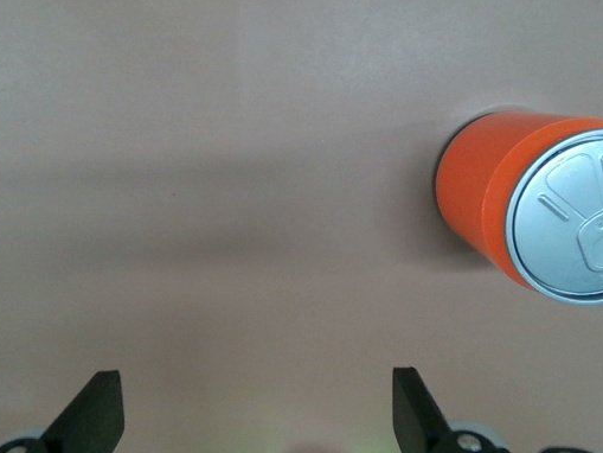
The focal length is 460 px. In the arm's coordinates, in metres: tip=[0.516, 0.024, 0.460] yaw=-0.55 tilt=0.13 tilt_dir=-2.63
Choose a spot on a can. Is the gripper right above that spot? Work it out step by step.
Can: pixel (555, 195)
Spot straight below the gripper: (298, 174)
Offset right in the picture ≈ 0.238 m
Offset up in the picture ≈ 0.011 m (as if seen from straight overhead; perspective puts the point's pixel below the landing spot)
Picture right, in the arm's axes = (cos(yaw), sin(yaw)) = (cos(-0.55), sin(-0.55)) = (0.853, -0.523)
Picture up, in the arm's axes = (-sin(yaw), cos(yaw)) = (0.523, 0.853)
Move = offset right × picture right + offset up × picture up = 0.238 × (0.853, -0.523) + 0.011 × (0.523, 0.853) = (0.209, -0.115) m
New position = tip + move = (0.516, 0.024) + (0.209, -0.115) = (0.725, -0.091) m
Distance to move = √(0.209² + (-0.115)²) = 0.239 m
Lined up (within 0.02 m)? 0.239 ≥ 0.02, so no
